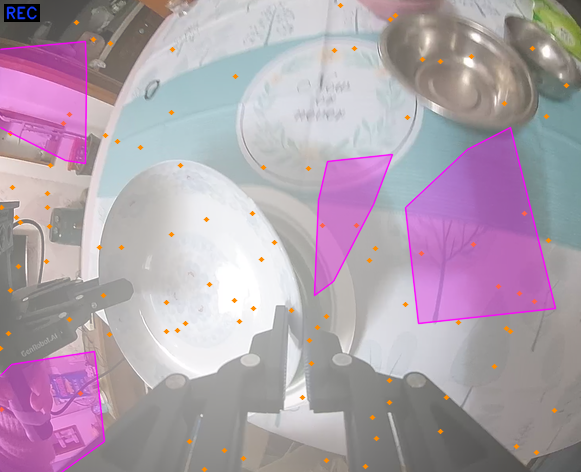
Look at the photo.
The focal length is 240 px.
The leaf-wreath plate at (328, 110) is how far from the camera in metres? ~0.214 metres
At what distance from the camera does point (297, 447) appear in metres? ~0.196 metres
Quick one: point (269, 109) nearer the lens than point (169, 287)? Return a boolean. false
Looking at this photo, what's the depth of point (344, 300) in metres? ~0.176 metres
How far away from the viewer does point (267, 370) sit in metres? ~0.073 metres
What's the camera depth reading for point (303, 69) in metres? ~0.230 metres
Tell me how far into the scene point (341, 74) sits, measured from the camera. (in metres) ~0.212 metres
